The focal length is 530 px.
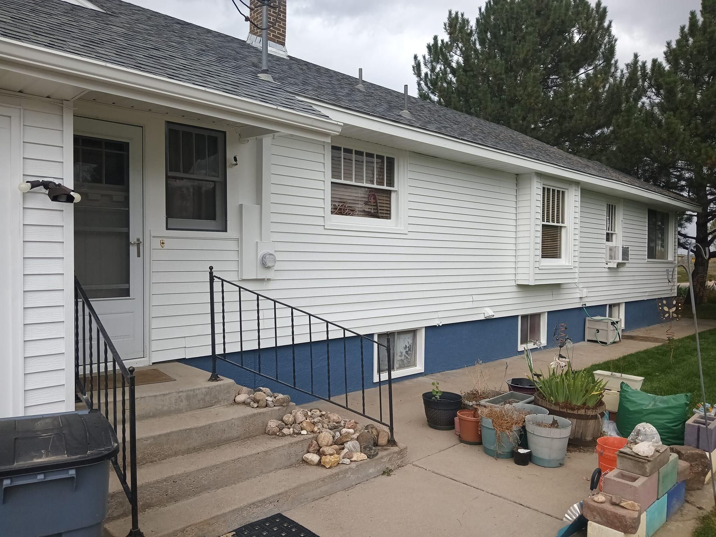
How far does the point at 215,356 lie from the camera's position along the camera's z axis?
15.4ft

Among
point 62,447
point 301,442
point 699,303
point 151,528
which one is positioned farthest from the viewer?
point 699,303

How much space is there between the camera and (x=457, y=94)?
754 inches

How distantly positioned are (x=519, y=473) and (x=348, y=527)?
167 centimetres

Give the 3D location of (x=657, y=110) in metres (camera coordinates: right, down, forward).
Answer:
(8.27, -4.36, 14.64)

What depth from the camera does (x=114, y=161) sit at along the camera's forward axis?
469cm

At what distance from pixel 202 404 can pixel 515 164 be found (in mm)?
6216

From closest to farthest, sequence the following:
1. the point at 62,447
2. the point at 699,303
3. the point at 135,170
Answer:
the point at 62,447 < the point at 135,170 < the point at 699,303

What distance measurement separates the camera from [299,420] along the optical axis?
14.0 ft

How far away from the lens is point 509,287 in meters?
9.11

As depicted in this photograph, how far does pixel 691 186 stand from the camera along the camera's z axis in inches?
565

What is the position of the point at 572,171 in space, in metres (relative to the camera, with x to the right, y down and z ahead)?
(3.80, -1.72, 9.42)

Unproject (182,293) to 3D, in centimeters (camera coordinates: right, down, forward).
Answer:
(-167, 24, 505)

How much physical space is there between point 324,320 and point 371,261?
2.59m

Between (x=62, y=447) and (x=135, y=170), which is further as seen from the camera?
(x=135, y=170)

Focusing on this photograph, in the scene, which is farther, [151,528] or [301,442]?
[301,442]

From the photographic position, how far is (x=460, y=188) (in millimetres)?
8094

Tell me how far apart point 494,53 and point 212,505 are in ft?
60.6

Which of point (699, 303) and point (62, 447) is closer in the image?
point (62, 447)

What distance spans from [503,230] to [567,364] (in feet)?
13.2

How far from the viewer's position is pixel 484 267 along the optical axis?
8.60 meters

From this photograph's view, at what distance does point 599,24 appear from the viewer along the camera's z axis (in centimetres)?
1859

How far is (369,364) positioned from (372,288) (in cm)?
103
